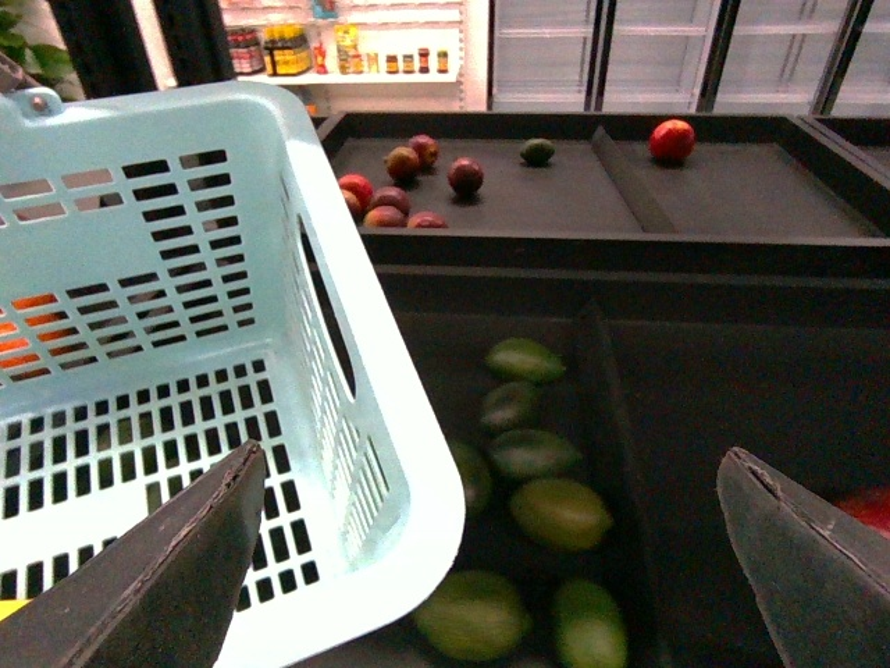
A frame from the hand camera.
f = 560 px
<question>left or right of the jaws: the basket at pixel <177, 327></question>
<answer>left</answer>
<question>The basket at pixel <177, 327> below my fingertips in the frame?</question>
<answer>no</answer>
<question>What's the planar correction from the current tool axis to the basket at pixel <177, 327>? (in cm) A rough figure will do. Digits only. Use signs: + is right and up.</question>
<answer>(-20, -12)</answer>
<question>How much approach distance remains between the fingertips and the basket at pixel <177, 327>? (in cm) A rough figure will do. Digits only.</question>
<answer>27</answer>
